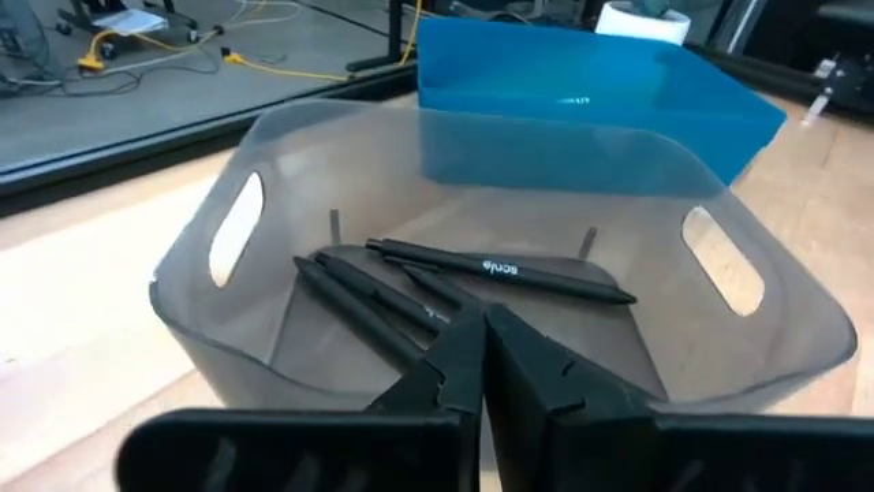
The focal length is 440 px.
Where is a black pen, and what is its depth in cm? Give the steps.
Pixel: (399, 252)
Endpoints: (366, 245), (634, 297)
Size in pixels = √((634 - 366)² + (297 - 245)²) = 273 px
Real size ≈ 14.6 cm
Distance = focal length · real size / size in pixels = 440 · 14.6 / 273 = 23.5 cm
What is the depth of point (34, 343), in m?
0.19
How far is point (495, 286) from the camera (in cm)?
23.9
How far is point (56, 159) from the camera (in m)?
0.26
